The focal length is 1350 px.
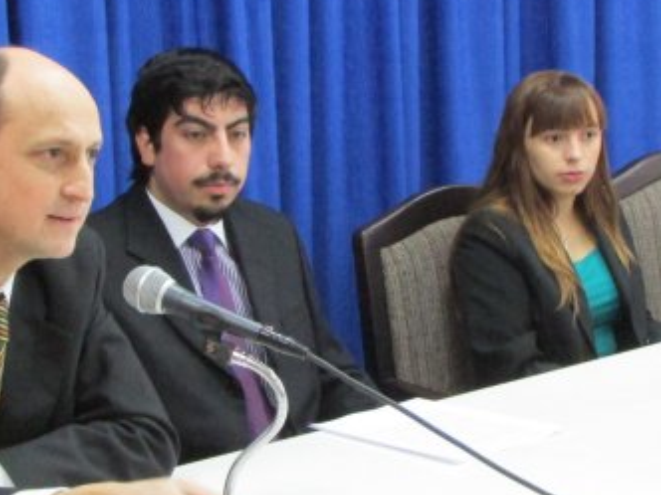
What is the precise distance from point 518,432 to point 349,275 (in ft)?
4.05

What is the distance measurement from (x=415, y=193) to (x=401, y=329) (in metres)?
0.39

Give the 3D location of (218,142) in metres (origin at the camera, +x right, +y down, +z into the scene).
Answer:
(-0.18, -0.17, 2.19)

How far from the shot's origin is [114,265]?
2146 millimetres

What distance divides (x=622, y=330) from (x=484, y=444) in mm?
1073

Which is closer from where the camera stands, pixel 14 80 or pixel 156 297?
pixel 156 297

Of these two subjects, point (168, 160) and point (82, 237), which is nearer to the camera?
point (82, 237)

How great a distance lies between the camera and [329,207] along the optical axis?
9.28 feet

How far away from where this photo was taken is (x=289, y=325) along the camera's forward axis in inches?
89.1

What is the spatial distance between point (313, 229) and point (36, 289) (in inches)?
50.1

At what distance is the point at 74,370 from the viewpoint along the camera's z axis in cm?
159

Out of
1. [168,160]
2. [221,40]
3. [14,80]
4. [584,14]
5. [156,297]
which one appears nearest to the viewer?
[156,297]

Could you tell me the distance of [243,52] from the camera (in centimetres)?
263

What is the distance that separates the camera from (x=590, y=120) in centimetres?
253

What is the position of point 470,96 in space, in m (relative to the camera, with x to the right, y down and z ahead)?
(0.31, -0.34, 3.02)

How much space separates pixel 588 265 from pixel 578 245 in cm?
5

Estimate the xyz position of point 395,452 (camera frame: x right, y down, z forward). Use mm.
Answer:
(79, 250, 1633)

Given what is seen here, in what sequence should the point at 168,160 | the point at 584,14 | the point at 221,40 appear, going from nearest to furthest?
the point at 168,160
the point at 221,40
the point at 584,14

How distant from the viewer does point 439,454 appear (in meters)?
1.60

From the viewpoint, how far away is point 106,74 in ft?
8.02

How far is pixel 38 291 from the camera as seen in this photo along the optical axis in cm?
160

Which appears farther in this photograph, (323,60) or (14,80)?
(323,60)

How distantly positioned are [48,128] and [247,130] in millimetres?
771
